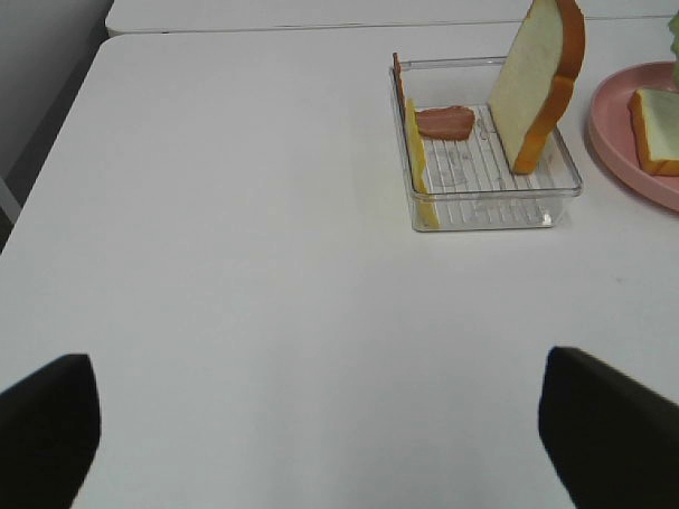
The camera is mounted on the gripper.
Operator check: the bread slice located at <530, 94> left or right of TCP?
right
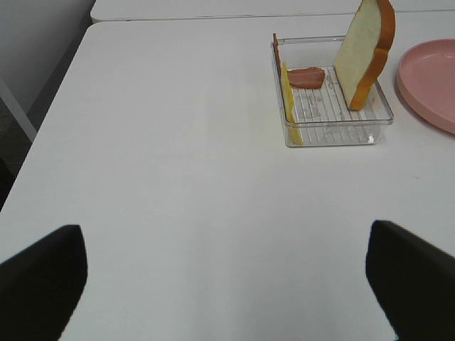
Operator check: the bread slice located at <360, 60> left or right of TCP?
right
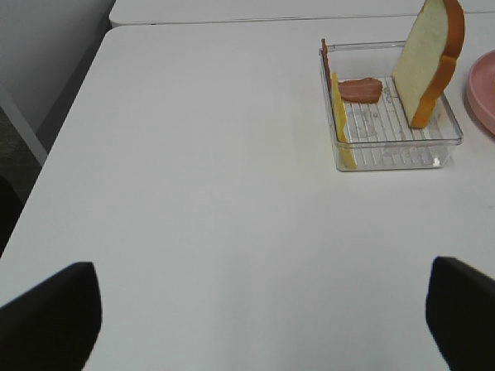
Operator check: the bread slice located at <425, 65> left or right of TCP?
right
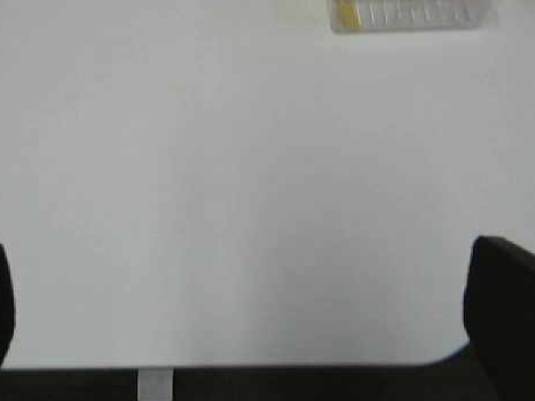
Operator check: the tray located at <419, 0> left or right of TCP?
right
